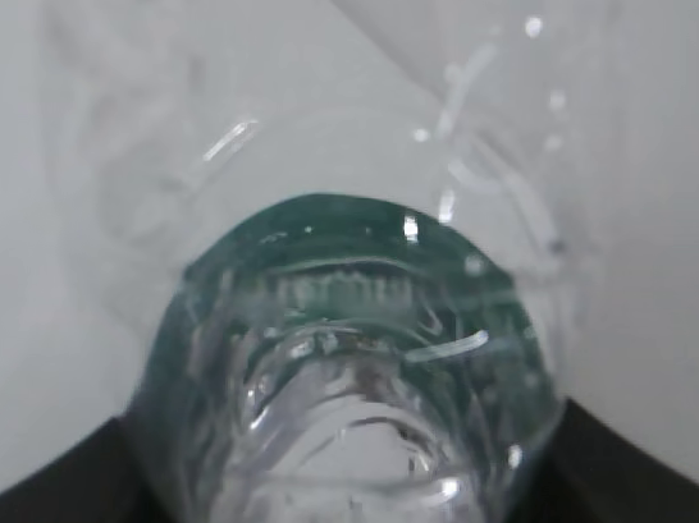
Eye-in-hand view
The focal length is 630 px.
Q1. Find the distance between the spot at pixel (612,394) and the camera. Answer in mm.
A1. 282 millimeters

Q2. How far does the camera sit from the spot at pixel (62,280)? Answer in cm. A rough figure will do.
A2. 29 centimeters

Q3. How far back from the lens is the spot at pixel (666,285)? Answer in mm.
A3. 286 millimeters

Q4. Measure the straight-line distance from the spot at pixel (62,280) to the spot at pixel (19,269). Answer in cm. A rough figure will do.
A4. 2 centimeters

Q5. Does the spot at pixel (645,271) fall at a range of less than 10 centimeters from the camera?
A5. no

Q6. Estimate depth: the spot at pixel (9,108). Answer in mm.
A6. 310 millimeters

